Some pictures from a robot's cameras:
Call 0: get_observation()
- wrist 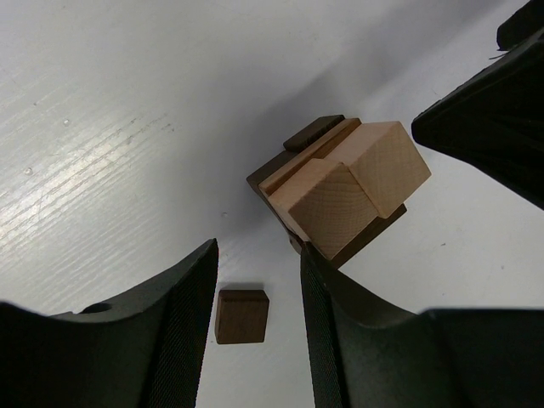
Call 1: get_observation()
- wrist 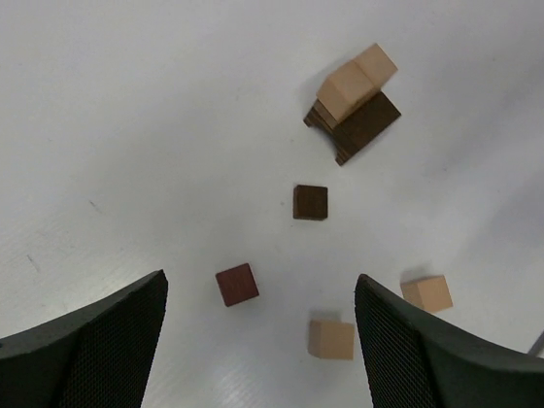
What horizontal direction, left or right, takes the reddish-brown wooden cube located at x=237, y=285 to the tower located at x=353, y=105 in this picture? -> right
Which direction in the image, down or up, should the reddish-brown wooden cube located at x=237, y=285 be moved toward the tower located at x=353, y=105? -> up
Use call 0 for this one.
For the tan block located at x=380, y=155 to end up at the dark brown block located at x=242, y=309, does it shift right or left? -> left
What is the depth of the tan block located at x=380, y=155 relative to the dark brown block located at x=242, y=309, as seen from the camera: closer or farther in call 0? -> closer
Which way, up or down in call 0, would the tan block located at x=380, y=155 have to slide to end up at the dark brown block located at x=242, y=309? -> down
